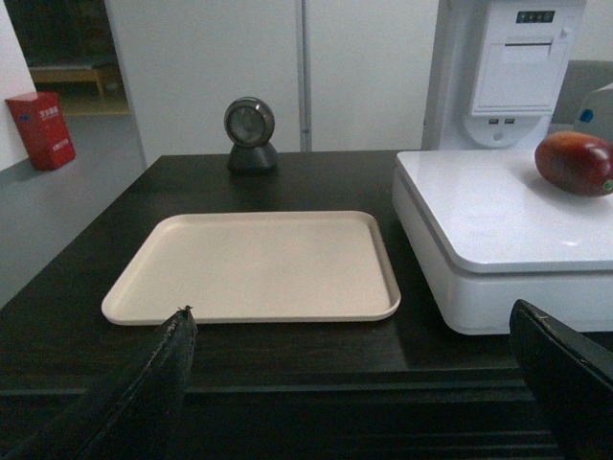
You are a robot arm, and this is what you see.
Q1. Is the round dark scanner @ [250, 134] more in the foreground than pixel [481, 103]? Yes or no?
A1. no

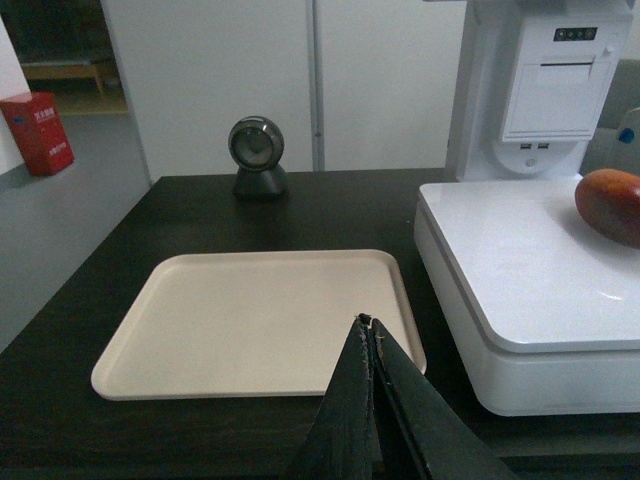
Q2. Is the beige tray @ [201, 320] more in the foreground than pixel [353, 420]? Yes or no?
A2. no

